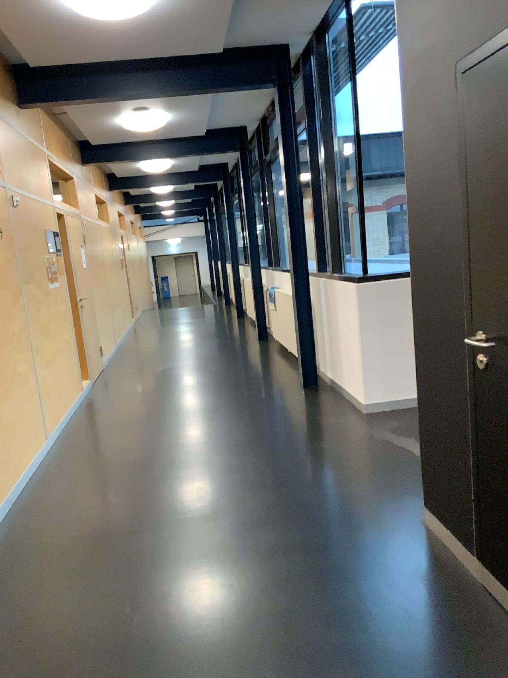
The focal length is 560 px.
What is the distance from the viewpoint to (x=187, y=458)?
13.1 feet

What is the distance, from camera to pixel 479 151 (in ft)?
6.21

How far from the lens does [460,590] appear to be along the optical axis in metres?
2.23

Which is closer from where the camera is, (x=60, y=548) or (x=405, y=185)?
(x=405, y=185)

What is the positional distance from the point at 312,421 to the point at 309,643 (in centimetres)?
259

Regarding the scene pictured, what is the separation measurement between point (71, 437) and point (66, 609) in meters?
2.41

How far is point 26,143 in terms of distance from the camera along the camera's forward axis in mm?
4609

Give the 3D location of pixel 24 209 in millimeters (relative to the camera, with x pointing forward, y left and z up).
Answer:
(4422, 1805, 963)

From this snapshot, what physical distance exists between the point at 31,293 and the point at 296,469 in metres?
2.48

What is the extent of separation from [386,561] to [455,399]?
2.61 feet

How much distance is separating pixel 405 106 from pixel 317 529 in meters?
2.01

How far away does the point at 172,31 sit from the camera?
4.00 metres

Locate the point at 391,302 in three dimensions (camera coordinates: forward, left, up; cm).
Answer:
(441, -109, 23)

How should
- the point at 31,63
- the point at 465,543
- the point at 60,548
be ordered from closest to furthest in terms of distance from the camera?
1. the point at 465,543
2. the point at 60,548
3. the point at 31,63

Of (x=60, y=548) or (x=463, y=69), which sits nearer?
(x=463, y=69)

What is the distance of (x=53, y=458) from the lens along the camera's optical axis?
4.20 meters

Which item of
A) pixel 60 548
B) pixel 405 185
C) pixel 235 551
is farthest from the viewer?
pixel 60 548

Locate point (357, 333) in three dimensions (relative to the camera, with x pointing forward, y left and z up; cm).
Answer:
(460, -86, -2)

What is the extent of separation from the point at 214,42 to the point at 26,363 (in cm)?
281

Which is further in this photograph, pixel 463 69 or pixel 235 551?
pixel 235 551

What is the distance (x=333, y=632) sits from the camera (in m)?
2.06

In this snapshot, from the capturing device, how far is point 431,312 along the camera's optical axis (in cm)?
245

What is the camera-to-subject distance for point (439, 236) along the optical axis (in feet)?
7.62
